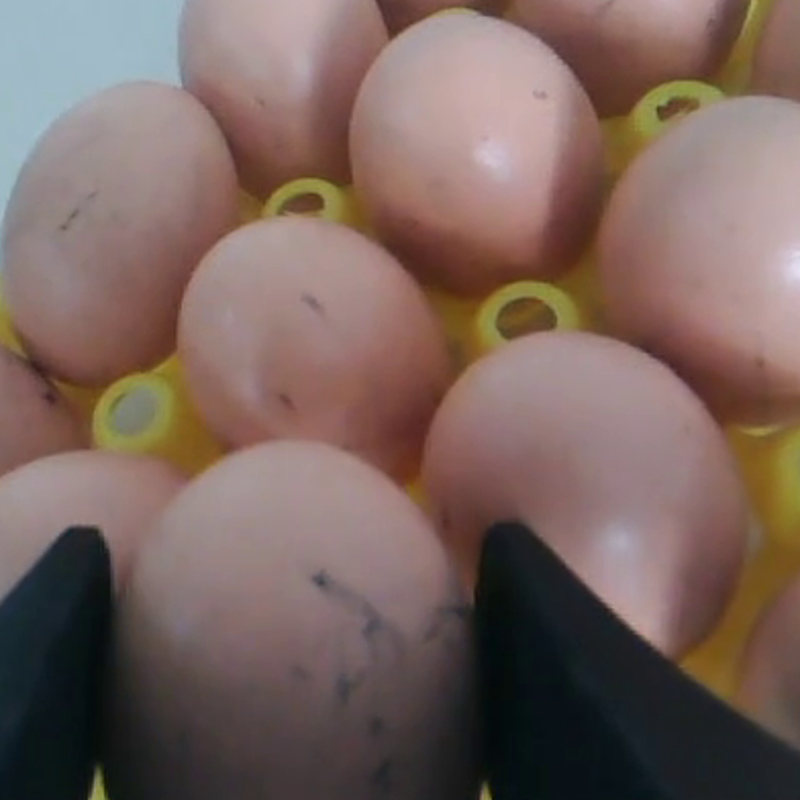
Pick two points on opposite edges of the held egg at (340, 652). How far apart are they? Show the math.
True size ≈ 3.5 cm
Opposite edges: (113, 652), (472, 652)
Apparent size = 472 - 113 = 359 px
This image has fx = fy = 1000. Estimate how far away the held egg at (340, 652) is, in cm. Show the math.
Depth = focal length * true size / apparent size = 1000 * 3.5 / 359 = 9.7 cm
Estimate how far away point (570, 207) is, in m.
0.16
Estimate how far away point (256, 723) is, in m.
0.09
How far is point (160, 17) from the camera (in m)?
0.30
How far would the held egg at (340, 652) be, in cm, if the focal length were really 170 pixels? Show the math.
Depth = focal length * true size / apparent size = 170 * 3.5 / 359 = 1.7 cm
